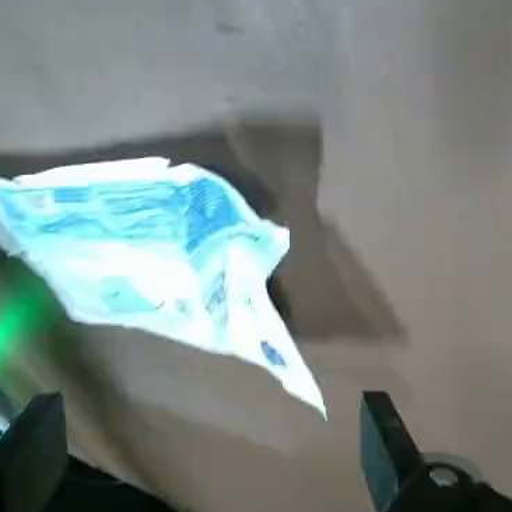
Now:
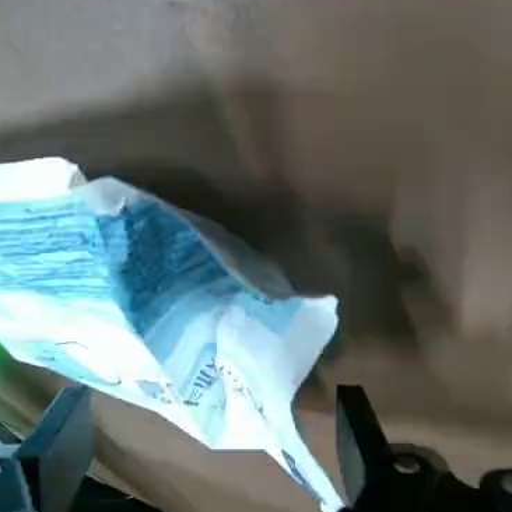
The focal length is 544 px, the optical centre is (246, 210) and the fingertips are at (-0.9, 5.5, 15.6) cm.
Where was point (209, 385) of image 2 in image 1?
[215, 300]
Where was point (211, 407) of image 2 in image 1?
[218, 320]
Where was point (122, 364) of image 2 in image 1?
[168, 287]
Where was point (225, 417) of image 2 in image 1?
[222, 326]
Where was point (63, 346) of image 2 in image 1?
[130, 278]
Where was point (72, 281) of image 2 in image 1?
[149, 229]
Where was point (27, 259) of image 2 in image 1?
[124, 216]
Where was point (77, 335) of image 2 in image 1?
[141, 269]
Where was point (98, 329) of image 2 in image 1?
[158, 262]
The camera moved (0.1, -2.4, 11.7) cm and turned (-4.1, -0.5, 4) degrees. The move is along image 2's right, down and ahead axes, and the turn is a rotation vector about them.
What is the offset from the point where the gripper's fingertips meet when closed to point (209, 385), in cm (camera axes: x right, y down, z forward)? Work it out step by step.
Same point in image 1: (215, 300)
Lens distortion: small
Without the rotation = (215, 300) rotated by (4.1, 0.5, -4) degrees = (225, 262)
Disparity in y = 262 - 385 = -123 px
Pixels from centre = 262 - 210 = 52 px
Depth = (focal length · move down - pixels from centre · move ahead) / disparity = (544 · (-2.4) - 52 · 11.7) / (-123) = (-1305.6 - 608.4) / (-123) = -1914 / (-123) = 15.6 cm
Right of the camera = (x - centre x) · depth / focal length = (209 - 246) · 15.6 / 544 = -1.1 cm
Down from the camera = (y - centre y) · depth / focal length = (385 - 210) · 15.6 / 544 = 5.0 cm
Offset = (right, down, depth) - fingertips = (-1.1, 5.0, 15.6) - (-0.9, 5.5, 15.6) = (-0.2, -0.5, 0.0) cm
Would the fingertips close on that exact spot? yes
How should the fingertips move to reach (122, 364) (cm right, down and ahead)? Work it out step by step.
Same point in image 1: (168, 287)
Lens distortion: small
Without the rotation = (168, 287) rotated by (4.1, 0.5, -4) degrees = (178, 253)
Disparity in y = 253 - 364 = -111 px
Pixels from centre = 253 - 210 = 43 px
Depth = (focal length · move down - pixels from centre · move ahead) / disparity = (544 · (-2.4) - 43 · 11.7) / (-111) = (-1305.6 - 503.1) / (-111) = -1808.7 / (-111) = 16.3 cm
Right of the camera = (x - centre x) · depth / focal length = (122 - 246) · 16.3 / 544 = -3.7 cm
Down from the camera = (y - centre y) · depth / focal length = (364 - 210) · 16.3 / 544 = 4.6 cm
Offset = (right, down, depth) - fingertips = (-3.7, 4.6, 16.3) - (-0.9, 5.5, 15.6) = (-2.8, -0.9, 0.7) cm
Would the fingertips close on that exact spot? maybe
